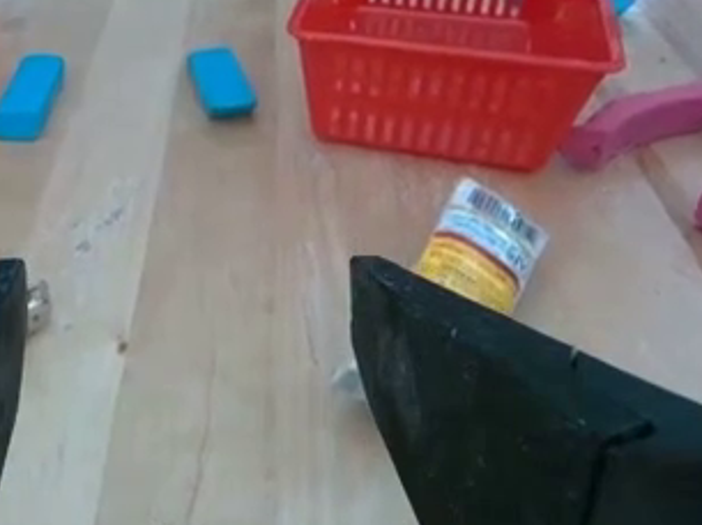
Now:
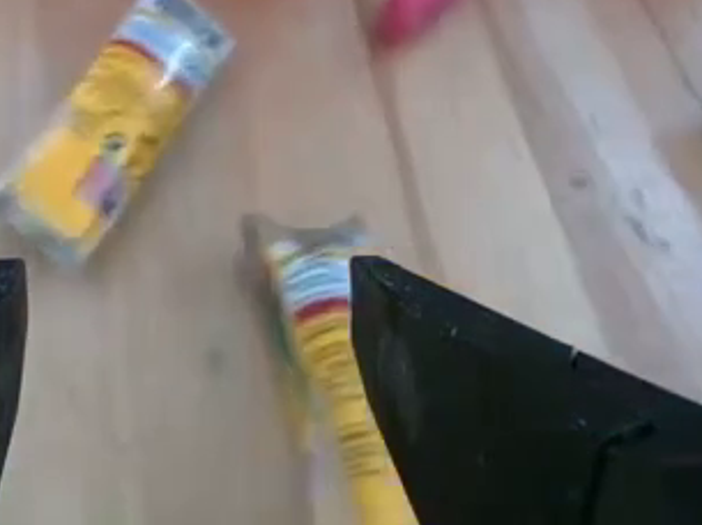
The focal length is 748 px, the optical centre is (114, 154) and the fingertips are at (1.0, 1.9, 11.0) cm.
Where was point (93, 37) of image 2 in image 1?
[396, 236]
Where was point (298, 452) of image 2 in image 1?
out of view
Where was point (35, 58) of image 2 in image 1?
[347, 254]
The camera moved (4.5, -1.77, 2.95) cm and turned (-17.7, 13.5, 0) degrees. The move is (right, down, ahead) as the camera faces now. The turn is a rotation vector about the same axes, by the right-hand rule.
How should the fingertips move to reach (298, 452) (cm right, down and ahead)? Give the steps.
In image 1: out of view, so can't triangulate
Estimated depth: about 18.2 cm
Right of the camera = (x - centre x) * depth / focal length = (298 - 114) * 18.2 / 748 = 4.5 cm
Down from the camera = (y - centre y) * depth / focal length = (452 - 154) * 18.2 / 748 = 7.3 cm
Offset = (right, down, depth) - fingertips = (4.5, 7.3, 18.2) - (1.0, 1.9, 11.0) = (3.5, 5.4, 7.2) cm
Is that point where the fingertips would close? no
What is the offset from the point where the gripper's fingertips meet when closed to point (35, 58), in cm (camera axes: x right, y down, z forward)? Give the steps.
In image 1: (347, 254)
Lens distortion: small
With the camera's turn undone = (347, 254) rotated by (17.7, -13.5, 0) degrees = (163, 21)
Shift in x = 163 - 35 = 128 px
Pixels from centre = 163 - 114 = 49 px
Depth = (focal length * move right - pixels from centre * move ahead) / shift = (748 * 4.5 - 49 * 2.95) / 128 = (3366 - 144.55) / 128 = 3221.45 / 128 = 25.2 cm
Right of the camera = (x - centre x) * depth / focal length = (35 - 114) * 25.2 / 748 = -2.7 cm
Down from the camera = (y - centre y) * depth / focal length = (58 - 154) * 25.2 / 748 = -3.2 cm
Offset = (right, down, depth) - fingertips = (-2.7, -3.2, 25.2) - (1.0, 1.9, 11.0) = (-3.7, -5.1, 14.2) cm
Is that point where the fingertips would close? no
